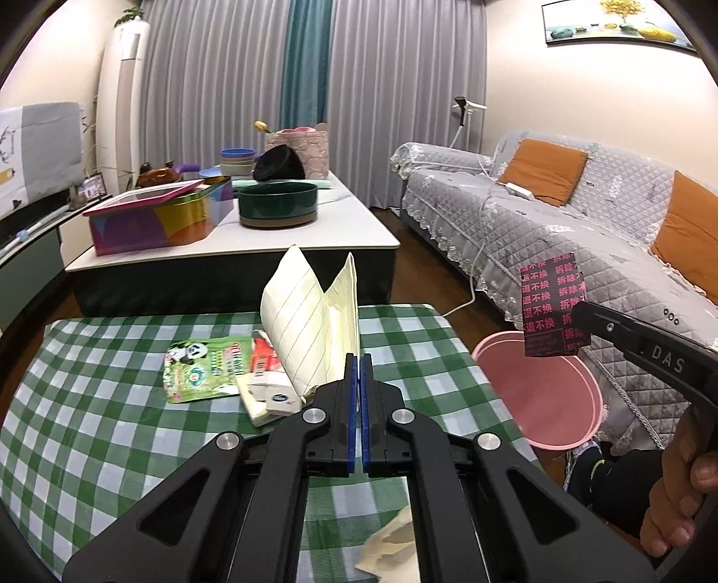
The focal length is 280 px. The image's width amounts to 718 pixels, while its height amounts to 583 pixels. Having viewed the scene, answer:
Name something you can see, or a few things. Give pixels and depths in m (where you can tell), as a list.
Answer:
- pink trash bin (538, 395): 0.433 m
- cream lined paper bag (310, 327): 0.138 m
- green checked table (90, 425)
- green panda packet (202, 369): 0.270 m
- low white table (269, 237): 0.388 m
- crumpled cream paper (390, 551)

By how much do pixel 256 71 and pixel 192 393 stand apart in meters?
2.219

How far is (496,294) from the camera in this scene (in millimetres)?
884

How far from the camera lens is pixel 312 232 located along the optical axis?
414mm

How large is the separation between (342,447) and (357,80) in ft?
7.619

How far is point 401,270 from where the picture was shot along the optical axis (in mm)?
1297

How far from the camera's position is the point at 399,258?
55.63 inches

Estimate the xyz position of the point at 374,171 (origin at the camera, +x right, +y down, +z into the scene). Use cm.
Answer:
(12.7, -98.2, 209.1)

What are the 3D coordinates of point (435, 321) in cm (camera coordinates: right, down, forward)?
(11.4, 4.3, 40.1)

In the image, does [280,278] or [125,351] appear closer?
[280,278]

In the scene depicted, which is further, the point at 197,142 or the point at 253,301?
the point at 197,142

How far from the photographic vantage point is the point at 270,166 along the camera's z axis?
0.687 m

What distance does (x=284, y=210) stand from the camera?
403 millimetres

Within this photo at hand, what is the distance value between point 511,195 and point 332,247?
114.5 centimetres

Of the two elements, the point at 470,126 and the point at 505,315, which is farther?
the point at 470,126

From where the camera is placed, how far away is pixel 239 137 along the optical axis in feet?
5.605

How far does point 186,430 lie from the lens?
21.0 cm

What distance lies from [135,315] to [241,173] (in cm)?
56.8
